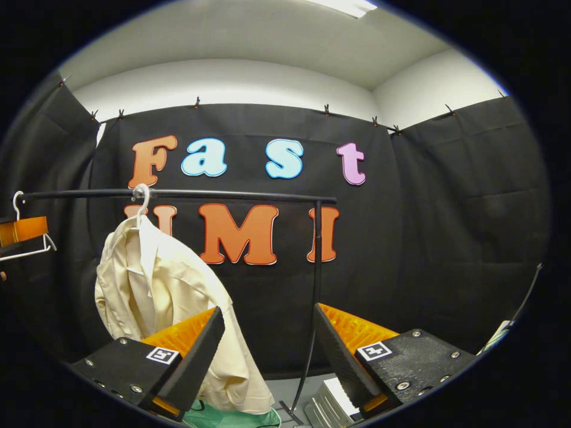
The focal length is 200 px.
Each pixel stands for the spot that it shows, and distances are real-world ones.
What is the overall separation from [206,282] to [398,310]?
4.424ft

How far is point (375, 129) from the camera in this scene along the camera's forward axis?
3.934ft

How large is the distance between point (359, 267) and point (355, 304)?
10.54 inches

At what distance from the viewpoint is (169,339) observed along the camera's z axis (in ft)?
0.239

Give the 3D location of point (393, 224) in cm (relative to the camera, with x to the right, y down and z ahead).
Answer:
(71.6, 7.6, 110.9)

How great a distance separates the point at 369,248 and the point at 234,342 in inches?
40.20

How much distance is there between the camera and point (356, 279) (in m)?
1.004

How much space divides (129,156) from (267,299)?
118.1cm

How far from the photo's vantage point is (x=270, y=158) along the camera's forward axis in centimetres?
97.2

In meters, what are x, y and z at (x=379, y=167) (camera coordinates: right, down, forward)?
(0.641, -0.352, 1.145)

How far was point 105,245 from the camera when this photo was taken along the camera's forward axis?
29.5 cm

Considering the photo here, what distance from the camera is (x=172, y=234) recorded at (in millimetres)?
771

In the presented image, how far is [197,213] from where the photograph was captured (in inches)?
31.76

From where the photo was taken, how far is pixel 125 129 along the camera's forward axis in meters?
0.756

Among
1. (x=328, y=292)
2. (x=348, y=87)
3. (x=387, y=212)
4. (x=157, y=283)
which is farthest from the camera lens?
(x=348, y=87)

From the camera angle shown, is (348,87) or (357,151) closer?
(357,151)

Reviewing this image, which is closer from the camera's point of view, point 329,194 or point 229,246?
point 229,246

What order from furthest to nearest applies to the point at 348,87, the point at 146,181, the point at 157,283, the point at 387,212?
1. the point at 348,87
2. the point at 387,212
3. the point at 146,181
4. the point at 157,283

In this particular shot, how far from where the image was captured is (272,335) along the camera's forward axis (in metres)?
0.854

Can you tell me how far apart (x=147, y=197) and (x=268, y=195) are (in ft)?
0.841

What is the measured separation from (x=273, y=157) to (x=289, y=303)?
0.872 meters

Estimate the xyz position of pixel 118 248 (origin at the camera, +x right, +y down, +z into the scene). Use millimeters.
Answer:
(-344, 80, 274)
